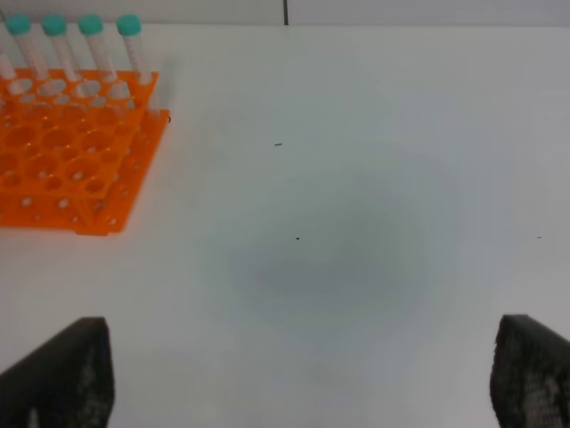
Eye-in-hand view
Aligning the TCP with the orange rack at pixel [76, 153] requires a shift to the left.
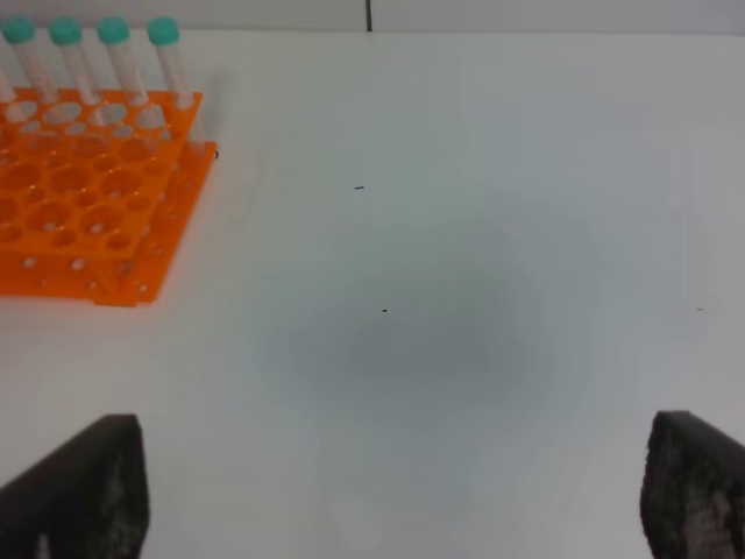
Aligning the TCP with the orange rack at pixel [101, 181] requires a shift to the left.
